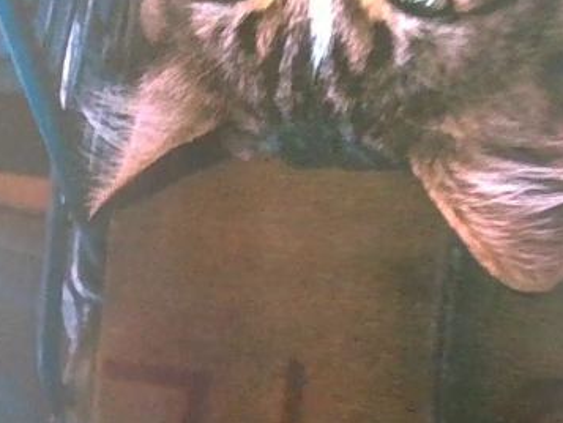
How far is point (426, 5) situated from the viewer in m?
0.128

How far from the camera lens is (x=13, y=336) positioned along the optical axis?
0.472 feet

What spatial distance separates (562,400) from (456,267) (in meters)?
0.028

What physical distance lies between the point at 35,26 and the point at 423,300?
0.104m

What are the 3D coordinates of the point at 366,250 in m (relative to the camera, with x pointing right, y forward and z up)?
(0.015, 0.124, -0.007)

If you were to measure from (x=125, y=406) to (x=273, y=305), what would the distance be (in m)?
0.037

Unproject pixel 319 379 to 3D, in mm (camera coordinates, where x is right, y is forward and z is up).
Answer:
(7, 123, -31)

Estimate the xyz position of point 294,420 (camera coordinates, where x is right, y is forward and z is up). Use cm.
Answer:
(0.2, 12.3, -3.8)

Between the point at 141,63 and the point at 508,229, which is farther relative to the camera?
the point at 141,63

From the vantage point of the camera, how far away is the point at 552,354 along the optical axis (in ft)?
0.368

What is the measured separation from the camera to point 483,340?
116 millimetres

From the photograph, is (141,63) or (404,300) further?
(141,63)

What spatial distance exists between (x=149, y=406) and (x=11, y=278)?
4.2 centimetres

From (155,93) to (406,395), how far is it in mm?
78

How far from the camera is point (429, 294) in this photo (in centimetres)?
12.0

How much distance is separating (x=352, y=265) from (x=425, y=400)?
0.088 ft

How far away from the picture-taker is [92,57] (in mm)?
149

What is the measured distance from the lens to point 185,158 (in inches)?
5.43

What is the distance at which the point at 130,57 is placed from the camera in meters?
0.146

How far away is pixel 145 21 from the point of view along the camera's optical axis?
0.479 feet
